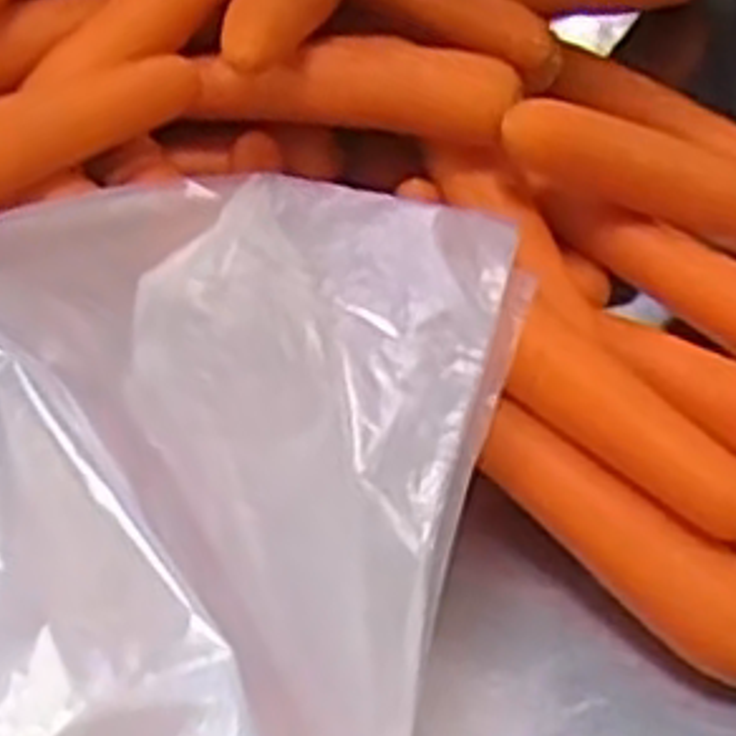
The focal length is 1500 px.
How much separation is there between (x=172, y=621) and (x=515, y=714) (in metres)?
0.150

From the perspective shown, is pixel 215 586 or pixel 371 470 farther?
pixel 215 586

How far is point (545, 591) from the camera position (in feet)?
2.066

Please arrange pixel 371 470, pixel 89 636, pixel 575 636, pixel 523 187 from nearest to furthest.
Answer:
1. pixel 371 470
2. pixel 89 636
3. pixel 575 636
4. pixel 523 187

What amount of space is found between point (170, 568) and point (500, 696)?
0.148 metres

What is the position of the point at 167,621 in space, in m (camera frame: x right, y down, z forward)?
(-0.070, 0.088, 0.532)

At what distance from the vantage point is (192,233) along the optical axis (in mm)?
572

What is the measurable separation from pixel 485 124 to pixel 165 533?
0.235 metres

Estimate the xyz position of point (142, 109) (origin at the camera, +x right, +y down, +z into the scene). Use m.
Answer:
(-0.100, -0.115, 0.668)

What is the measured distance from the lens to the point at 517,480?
2.035ft

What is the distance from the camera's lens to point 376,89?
681 millimetres

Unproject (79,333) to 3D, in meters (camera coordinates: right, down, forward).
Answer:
(-0.112, -0.013, 0.587)

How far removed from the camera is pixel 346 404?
0.504m

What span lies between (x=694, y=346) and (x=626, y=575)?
11.7 centimetres

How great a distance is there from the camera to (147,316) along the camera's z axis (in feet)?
1.906

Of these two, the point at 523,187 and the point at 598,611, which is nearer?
the point at 598,611

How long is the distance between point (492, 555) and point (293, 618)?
0.133 meters

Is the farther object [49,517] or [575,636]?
[575,636]

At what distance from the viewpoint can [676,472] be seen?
0.589m

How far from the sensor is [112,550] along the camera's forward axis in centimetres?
54.8

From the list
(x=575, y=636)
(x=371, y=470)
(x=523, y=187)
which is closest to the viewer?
(x=371, y=470)

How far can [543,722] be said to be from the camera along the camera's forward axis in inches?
23.49

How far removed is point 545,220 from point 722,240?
0.287 ft
